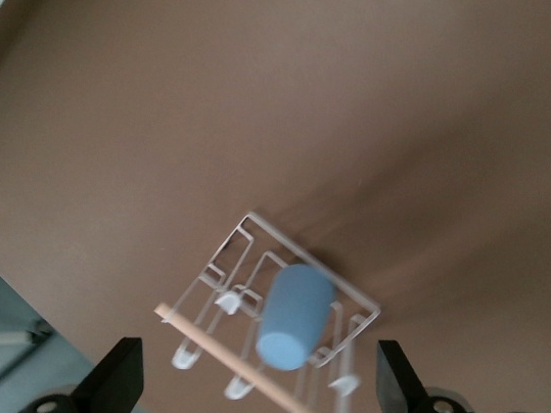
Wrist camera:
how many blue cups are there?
just one
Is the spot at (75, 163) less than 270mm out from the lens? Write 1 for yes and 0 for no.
0
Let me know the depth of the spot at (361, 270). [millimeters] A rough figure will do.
531mm.
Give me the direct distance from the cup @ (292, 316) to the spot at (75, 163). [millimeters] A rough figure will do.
373mm.
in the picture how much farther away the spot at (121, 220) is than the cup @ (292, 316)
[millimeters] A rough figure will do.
150mm.
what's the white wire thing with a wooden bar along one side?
a dish rack
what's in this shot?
A white wire rack with a wooden bar and a blue cup on it, sitting on a plain brown surface, with dark gripper fingers at the bottom edge.
